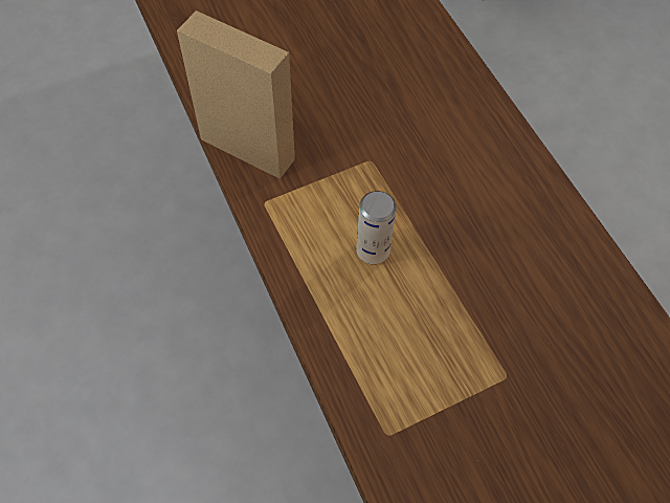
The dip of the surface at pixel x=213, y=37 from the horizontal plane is 0°.
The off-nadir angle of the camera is 30°.
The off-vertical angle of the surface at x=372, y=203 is 90°.
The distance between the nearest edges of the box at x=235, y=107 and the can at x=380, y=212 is 0.178 meters.
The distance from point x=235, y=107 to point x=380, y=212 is 0.287 meters.
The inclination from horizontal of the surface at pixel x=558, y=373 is 0°.
